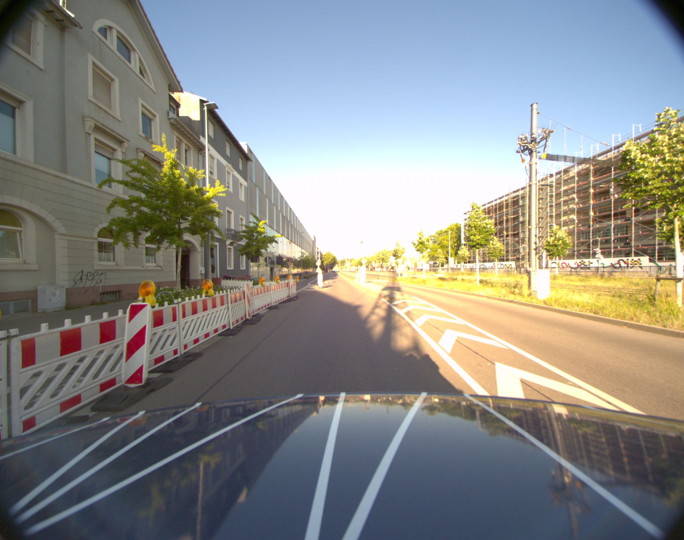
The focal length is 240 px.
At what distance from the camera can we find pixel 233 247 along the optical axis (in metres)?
24.5

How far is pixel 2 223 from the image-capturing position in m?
8.05

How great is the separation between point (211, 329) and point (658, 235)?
29884 millimetres

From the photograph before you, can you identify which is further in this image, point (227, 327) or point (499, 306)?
point (499, 306)

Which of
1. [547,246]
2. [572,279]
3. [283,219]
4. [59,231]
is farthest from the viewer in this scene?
[283,219]

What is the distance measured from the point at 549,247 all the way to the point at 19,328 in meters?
38.8

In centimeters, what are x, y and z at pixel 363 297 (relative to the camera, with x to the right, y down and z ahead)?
(121, 149, 1467)

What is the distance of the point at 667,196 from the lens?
667cm

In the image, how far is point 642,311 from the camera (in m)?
7.12

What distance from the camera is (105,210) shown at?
964cm

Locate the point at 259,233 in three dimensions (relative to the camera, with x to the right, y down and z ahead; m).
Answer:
(-7.20, -3.32, 20.53)

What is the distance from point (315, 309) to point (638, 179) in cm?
1130

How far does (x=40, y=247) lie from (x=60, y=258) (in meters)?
0.63

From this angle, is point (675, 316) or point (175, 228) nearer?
point (675, 316)

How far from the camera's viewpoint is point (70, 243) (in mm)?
9414

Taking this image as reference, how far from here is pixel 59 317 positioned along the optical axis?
836cm

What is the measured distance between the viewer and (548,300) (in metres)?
9.15

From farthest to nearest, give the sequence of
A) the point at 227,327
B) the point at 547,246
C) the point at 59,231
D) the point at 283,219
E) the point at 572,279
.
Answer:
the point at 283,219 > the point at 547,246 > the point at 572,279 > the point at 59,231 > the point at 227,327

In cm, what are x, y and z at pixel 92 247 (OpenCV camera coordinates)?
(-1073, -109, 1026)

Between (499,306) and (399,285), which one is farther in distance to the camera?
(399,285)

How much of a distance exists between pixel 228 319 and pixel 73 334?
3.56 meters

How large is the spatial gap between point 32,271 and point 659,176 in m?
20.6

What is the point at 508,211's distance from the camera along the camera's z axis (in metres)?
63.0
